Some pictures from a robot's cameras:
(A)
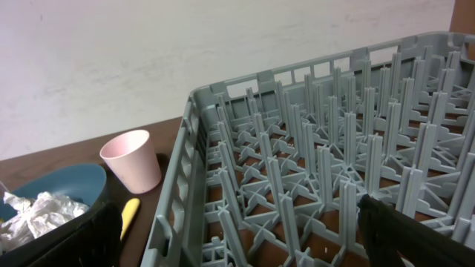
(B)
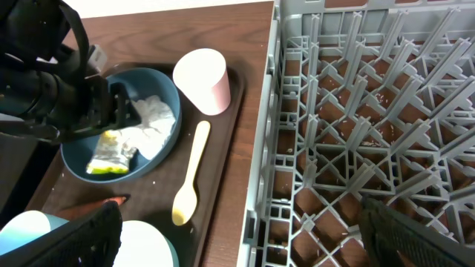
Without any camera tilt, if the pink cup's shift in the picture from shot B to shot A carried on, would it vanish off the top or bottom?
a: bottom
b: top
a: bottom

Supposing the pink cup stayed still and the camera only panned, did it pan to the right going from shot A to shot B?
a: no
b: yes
a: no

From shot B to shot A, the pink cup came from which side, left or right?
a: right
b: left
a: right

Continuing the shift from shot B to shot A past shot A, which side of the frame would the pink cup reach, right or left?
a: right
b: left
b: left

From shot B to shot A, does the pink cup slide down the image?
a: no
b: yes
b: yes

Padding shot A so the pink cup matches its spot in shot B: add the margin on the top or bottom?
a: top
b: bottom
b: bottom

